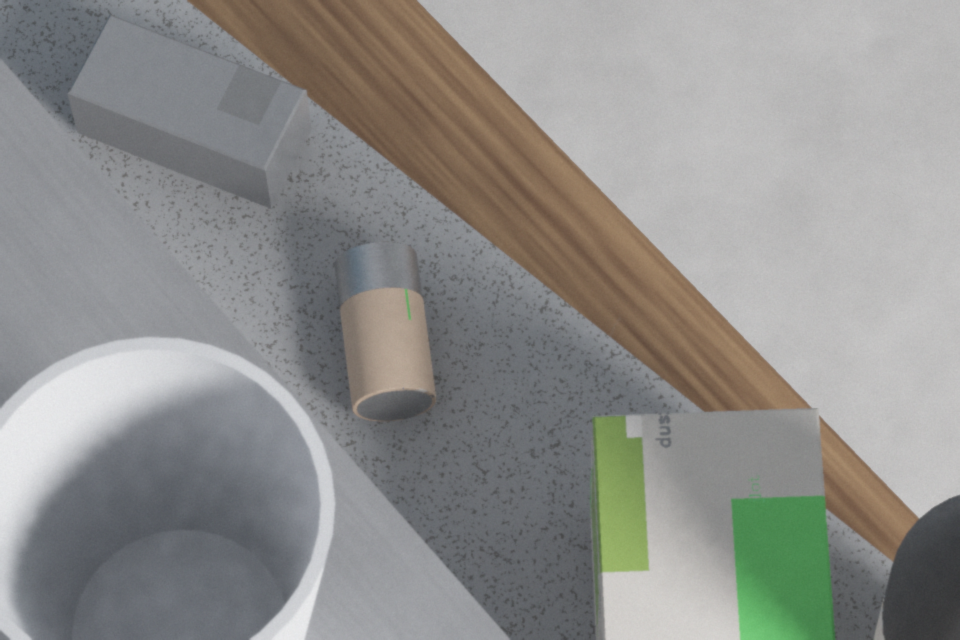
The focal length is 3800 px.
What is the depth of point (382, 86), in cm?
122.8
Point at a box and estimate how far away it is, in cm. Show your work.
Pixel: (190, 111)
Endpoints: (81, 68), (299, 153)
Size in pixels = sqrt((299 - 81)**2 + (153 - 68)**2) = 234 px
True size ~ 7.4 cm
Depth = focal length * true size / size in pixels = 3800 * 7.4 / 234 = 120.2 cm
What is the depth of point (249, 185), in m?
1.199
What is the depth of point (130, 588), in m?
0.901
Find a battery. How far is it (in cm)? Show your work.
Pixel: (385, 331)
Endpoints: (374, 242), (396, 420)
Size in pixels = sqrt((396 - 374)**2 + (420 - 242)**2) = 179 px
True size ~ 5.5 cm
Depth = focal length * true size / size in pixels = 3800 * 5.5 / 179 = 116.8 cm
